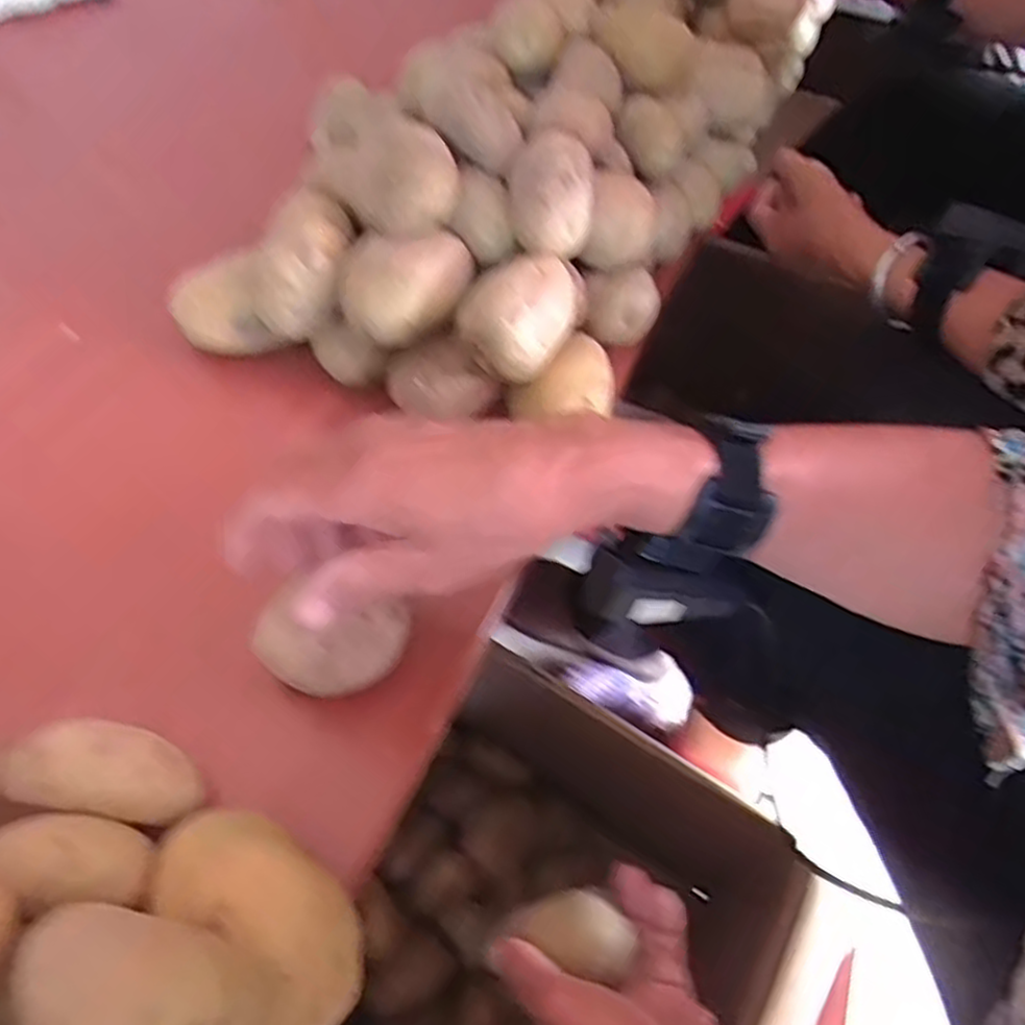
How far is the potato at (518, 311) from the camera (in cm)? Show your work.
Edge pixels: (566, 262), (485, 367)
Real size ≈ 7.5 cm
Apparent size = √((566 − 485)² + (367 − 262)²) = 133 px
Focal length ≈ 770 px
Distance = focal length × real size ÷ apparent size = 770 × 7.5 ÷ 133 = 43.4 cm
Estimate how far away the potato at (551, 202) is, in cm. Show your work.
Edge pixels: (551, 128), (551, 255)
Real size ≈ 7.2 cm
Apparent size = 255 − 128 = 127 px
Distance = focal length × real size ÷ apparent size = 770 × 7.2 ÷ 127 = 43.7 cm
